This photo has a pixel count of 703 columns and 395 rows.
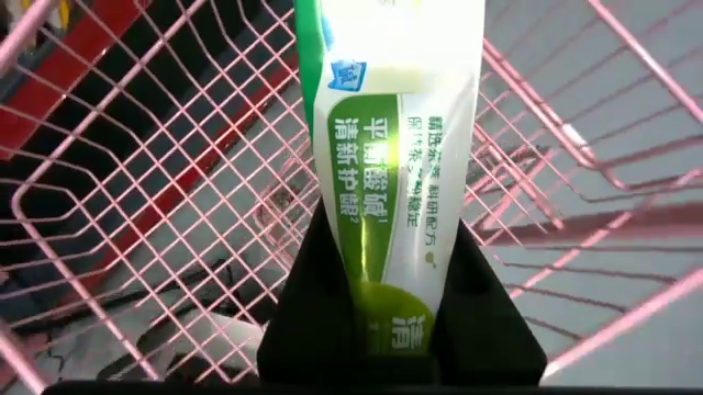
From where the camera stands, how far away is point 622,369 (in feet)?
2.870

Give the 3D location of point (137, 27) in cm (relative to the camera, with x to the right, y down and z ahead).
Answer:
(-29.8, -25.2, 50.6)

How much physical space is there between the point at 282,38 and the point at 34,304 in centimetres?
87.6

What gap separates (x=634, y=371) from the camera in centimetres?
87.1

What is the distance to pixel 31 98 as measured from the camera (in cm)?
47.9

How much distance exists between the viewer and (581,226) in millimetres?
313

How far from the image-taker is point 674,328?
33.45 inches

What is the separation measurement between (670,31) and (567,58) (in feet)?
0.835

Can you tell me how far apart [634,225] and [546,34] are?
2.649 feet

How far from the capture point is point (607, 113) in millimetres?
884

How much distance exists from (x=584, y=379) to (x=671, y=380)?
0.632ft

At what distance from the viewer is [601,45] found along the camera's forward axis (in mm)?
873

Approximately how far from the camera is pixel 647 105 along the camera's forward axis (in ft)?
2.867

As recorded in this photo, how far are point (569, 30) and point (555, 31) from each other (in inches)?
1.50

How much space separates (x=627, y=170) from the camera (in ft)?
2.941

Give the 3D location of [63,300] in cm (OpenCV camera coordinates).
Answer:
(-69.7, 23.5, 88.1)

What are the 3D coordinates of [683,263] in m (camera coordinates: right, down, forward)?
(0.823, 0.145, 0.868)

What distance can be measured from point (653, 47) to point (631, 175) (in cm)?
31.9
